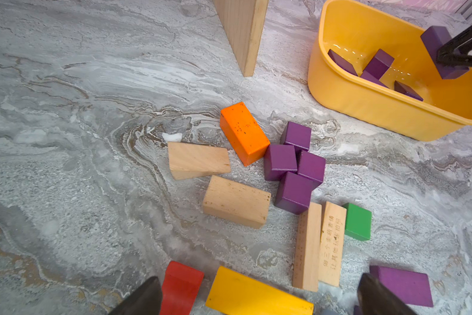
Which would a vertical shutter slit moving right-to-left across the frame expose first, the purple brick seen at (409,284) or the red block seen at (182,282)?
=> the purple brick
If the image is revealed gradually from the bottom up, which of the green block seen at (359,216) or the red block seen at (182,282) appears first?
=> the red block
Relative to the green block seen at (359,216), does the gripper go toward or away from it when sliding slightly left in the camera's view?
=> away from
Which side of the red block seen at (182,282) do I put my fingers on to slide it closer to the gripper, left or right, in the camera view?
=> left
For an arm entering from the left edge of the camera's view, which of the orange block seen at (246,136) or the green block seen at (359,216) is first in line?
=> the orange block
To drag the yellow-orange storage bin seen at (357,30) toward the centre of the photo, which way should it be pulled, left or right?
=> left
